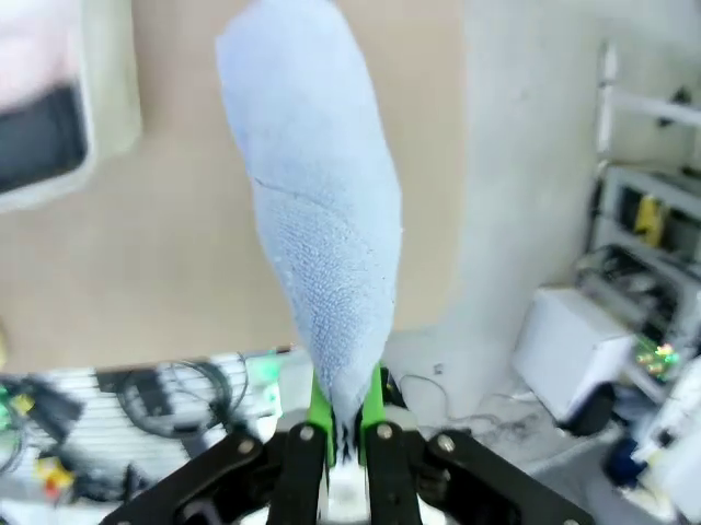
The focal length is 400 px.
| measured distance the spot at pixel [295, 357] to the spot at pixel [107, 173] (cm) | 45.2 |
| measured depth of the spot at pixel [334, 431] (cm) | 12.0 |
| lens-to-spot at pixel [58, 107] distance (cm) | 26.3 |
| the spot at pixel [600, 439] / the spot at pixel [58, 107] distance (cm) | 401.9 |
